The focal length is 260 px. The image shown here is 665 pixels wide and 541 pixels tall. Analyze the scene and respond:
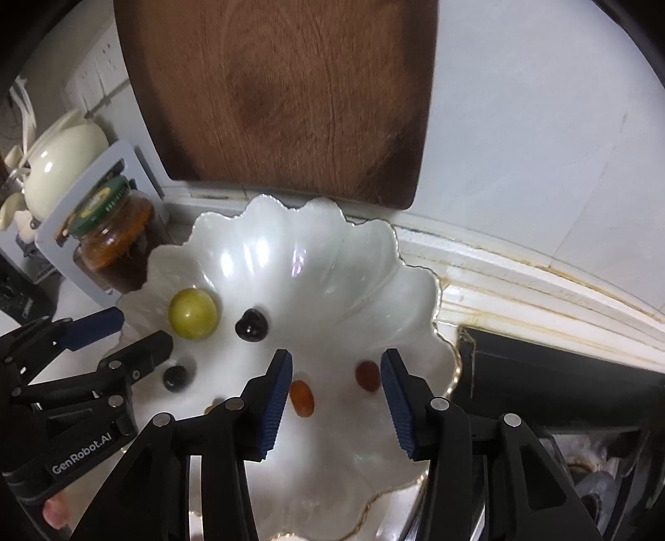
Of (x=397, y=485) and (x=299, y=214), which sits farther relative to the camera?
(x=299, y=214)

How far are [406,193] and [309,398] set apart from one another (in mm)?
165

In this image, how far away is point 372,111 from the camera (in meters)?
0.124

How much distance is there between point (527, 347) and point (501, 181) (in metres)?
0.161

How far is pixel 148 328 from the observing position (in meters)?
0.200

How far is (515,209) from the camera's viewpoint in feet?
0.556

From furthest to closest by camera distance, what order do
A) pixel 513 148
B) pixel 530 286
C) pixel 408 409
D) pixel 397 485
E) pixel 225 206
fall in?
pixel 225 206
pixel 530 286
pixel 513 148
pixel 397 485
pixel 408 409

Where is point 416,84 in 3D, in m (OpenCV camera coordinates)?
(0.043, -0.107, 0.100)

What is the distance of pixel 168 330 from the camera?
0.710 feet

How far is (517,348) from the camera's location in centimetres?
19.9

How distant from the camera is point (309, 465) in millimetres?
159

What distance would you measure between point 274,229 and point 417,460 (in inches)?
9.00

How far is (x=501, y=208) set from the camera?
17.5 cm

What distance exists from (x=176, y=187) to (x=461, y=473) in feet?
1.343

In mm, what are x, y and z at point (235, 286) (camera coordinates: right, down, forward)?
(-102, 1, 248)

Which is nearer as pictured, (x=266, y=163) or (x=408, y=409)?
(x=408, y=409)

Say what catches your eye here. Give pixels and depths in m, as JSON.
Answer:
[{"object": "bowl", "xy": [332, 258], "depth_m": 0.241}, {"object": "orange-red fruits", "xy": [301, 398], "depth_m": 0.181}, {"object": "green fruit", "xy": [194, 313], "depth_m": 0.199}]

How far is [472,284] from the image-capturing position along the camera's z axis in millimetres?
240
